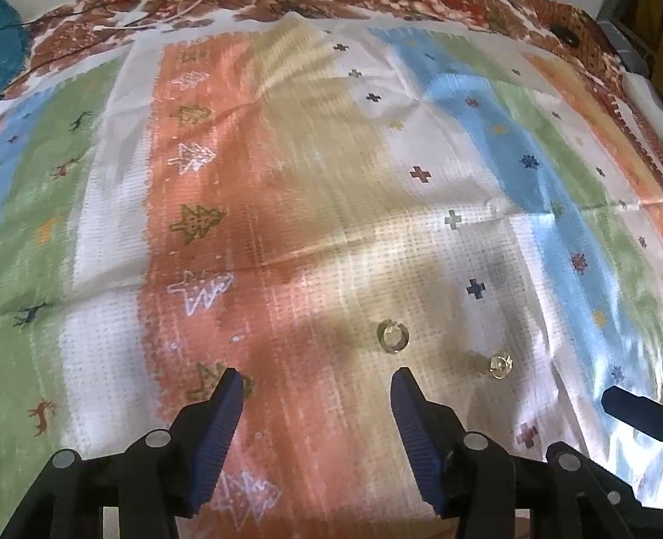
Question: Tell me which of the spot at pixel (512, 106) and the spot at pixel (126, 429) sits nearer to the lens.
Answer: the spot at pixel (126, 429)

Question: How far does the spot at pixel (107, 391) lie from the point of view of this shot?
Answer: 166 mm

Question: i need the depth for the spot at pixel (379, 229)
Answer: 239 mm

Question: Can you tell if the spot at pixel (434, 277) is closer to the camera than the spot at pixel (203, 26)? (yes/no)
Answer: yes

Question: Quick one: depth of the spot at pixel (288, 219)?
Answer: 241 mm

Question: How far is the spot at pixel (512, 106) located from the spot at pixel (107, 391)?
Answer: 533 mm

